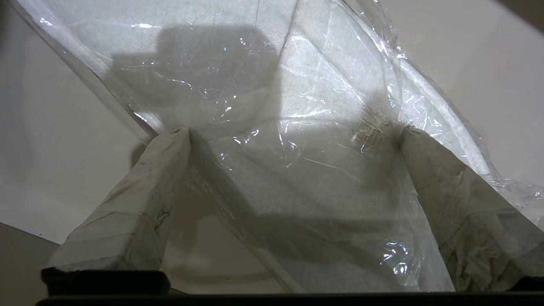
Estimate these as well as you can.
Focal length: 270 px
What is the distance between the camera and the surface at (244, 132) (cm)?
12.4 cm
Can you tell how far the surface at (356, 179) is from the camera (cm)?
13.2 cm
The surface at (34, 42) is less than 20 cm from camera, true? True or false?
true
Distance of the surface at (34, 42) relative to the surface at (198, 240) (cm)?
11.4 cm
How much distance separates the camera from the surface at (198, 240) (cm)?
14.2 cm
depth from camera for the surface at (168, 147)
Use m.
0.103 m
